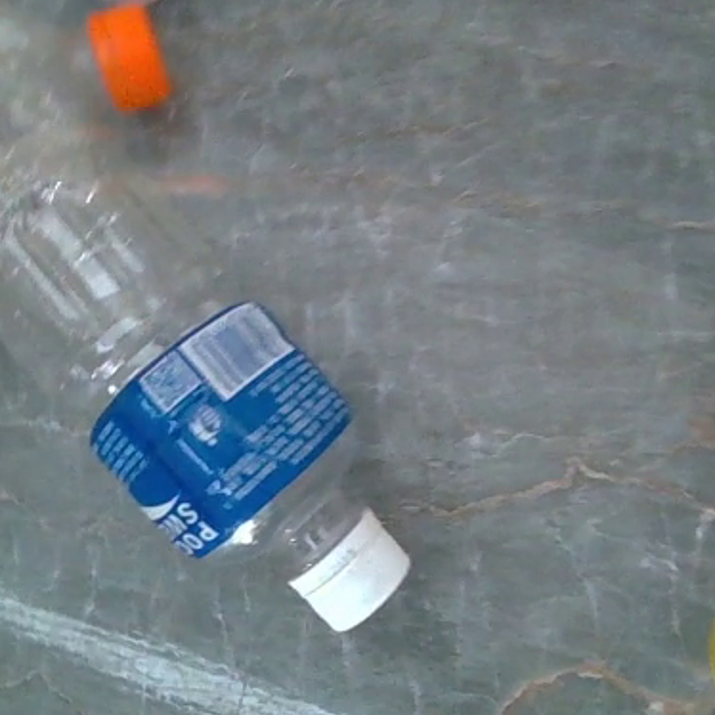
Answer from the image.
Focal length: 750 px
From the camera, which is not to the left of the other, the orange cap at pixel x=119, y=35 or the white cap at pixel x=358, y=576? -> The white cap
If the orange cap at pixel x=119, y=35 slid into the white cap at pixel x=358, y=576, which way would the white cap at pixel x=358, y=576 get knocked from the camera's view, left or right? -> Right
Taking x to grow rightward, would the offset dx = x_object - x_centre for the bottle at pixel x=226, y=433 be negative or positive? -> Negative
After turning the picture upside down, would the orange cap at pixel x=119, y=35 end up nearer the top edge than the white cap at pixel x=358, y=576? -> No
